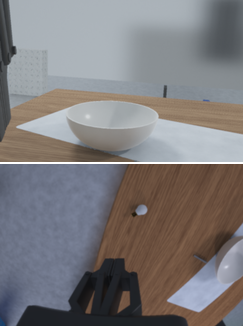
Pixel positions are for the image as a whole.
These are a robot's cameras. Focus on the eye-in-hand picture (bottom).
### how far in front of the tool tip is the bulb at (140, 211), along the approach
~15.9 centimeters

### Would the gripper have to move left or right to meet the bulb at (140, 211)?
Right

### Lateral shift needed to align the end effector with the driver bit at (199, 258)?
21.7 centimeters right

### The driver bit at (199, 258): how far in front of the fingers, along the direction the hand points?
~21.0 centimeters

